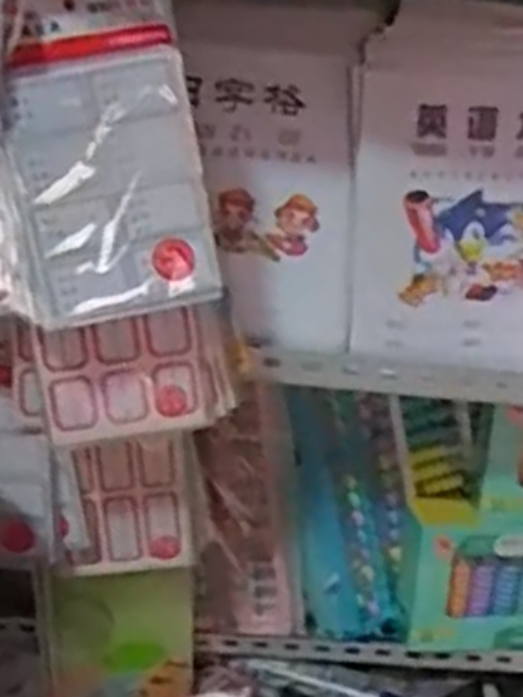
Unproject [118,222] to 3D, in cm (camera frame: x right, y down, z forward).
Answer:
(-7.4, -6.5, 57.5)

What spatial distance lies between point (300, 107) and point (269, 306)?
127 mm

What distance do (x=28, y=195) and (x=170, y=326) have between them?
0.355ft

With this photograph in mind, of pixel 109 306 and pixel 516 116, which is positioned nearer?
pixel 109 306

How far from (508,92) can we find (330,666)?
48.1 centimetres

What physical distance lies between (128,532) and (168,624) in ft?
0.347

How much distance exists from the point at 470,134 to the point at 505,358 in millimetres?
151

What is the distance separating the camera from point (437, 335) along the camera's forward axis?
2.355 feet

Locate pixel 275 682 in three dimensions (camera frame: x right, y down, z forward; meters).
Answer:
(0.012, 0.282, 0.896)

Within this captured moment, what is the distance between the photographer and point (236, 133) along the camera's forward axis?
27.84 inches

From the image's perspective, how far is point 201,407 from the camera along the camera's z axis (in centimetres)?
64.8

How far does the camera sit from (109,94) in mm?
561

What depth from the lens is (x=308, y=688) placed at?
2.883ft

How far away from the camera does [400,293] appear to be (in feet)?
2.317

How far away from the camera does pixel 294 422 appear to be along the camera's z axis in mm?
831

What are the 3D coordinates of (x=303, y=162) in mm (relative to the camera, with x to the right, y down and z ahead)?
(28, -120, 714)

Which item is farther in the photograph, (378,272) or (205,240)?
(378,272)

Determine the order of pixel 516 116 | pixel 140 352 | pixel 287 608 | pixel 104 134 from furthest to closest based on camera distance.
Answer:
pixel 287 608 > pixel 516 116 > pixel 140 352 > pixel 104 134

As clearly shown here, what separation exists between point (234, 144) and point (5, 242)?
7.14 inches

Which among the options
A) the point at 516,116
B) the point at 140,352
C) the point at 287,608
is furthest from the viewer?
the point at 287,608

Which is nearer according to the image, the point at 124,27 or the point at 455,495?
the point at 124,27

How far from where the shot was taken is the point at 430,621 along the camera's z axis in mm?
857

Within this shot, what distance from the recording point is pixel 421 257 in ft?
2.308
